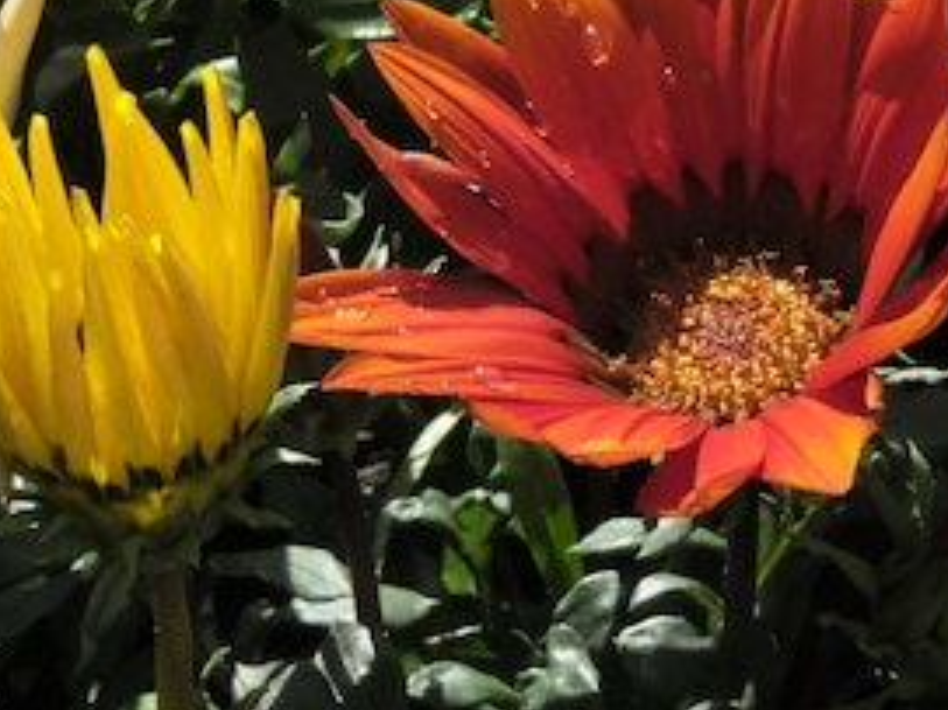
Depth estimate for the red gazania flower at (680, 194), please.
[1] 33.7 cm
[2] 53.0 cm
=> 2
How far is the flower center disc at (725, 334) from me, looking through this camera?
[1] 120.1 cm
[2] 79.4 cm
[3] 181.9 cm
[4] 52.4 cm
=> 4
Tell me if the red petal at (799, 43) is nearer to the camera than 100 cm.
[1] Yes
[2] No
=> 1
What's the depth of the surface at (760, 176) in this frame?
[1] 52.8 cm
[2] 95.5 cm
[3] 172.6 cm
[4] 312.0 cm
=> 1
Along the viewing direction, how far away is the surface at (799, 99)?
[1] 95.2 cm
[2] 174.8 cm
[3] 28.2 cm
[4] 51.8 cm
=> 4
what depth is the surface at (676, 278) at
[1] 26.9 cm
[2] 53.0 cm
[3] 104.5 cm
=> 2
is the surface at (50, 344) further away than 90 cm from cam
[1] No
[2] Yes
=> 1
